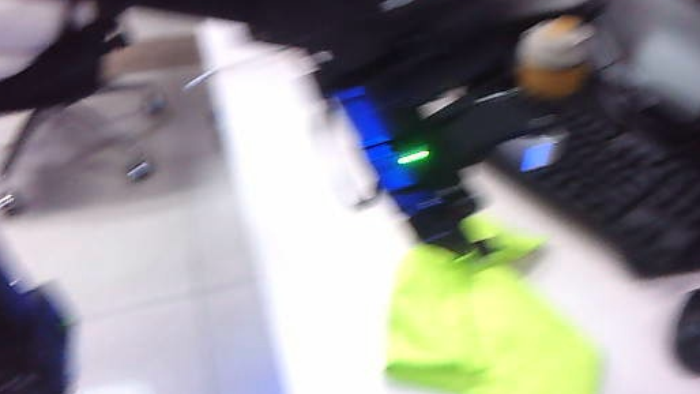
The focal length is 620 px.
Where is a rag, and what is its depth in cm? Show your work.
Pixel: (489, 334)
Edges: (393, 288), (590, 339)
Size in pixels = sqrt((590 - 393)^2 + (339 - 288)^2) = 203 px
True size: about 19.1 cm
Distance = focal length * true size / size in pixels = 620 * 19.1 / 203 = 58.3 cm
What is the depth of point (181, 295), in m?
1.651
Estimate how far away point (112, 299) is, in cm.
163.9
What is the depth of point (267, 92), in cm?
93.7
